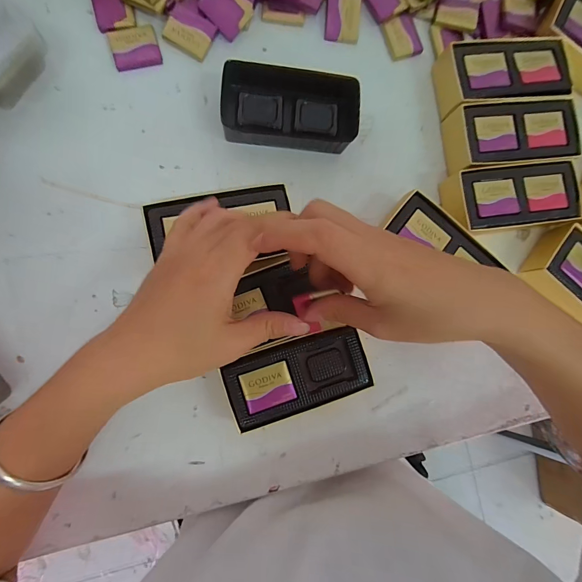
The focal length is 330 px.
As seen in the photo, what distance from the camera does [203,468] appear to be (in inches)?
10.60

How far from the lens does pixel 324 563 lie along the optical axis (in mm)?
207

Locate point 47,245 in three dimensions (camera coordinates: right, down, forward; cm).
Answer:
(-20.1, -3.7, 26.6)

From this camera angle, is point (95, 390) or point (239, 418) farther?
point (239, 418)

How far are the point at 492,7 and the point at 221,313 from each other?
0.403 m

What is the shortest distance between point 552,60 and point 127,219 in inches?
16.12

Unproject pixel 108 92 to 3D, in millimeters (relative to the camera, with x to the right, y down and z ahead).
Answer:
(-157, -170, 283)

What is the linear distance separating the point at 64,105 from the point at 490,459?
52.85 inches

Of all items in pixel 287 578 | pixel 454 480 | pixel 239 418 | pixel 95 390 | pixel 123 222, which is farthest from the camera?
pixel 454 480

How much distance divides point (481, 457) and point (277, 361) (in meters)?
1.143

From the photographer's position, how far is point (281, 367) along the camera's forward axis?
259mm

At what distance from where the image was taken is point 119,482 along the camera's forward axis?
257mm

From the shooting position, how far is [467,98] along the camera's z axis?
306 millimetres

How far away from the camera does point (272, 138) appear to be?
0.987 feet

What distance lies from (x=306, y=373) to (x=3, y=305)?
0.251m

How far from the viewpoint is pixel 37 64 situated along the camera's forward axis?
9.89 inches

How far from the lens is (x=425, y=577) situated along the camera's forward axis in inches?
7.62

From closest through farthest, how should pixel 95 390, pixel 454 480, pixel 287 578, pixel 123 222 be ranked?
pixel 95 390
pixel 287 578
pixel 123 222
pixel 454 480

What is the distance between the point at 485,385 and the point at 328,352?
16.4 cm

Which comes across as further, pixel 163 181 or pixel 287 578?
pixel 163 181

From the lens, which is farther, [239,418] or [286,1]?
[286,1]

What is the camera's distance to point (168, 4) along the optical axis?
28.9cm

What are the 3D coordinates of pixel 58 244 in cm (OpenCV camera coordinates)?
(-19.3, -3.8, 26.7)
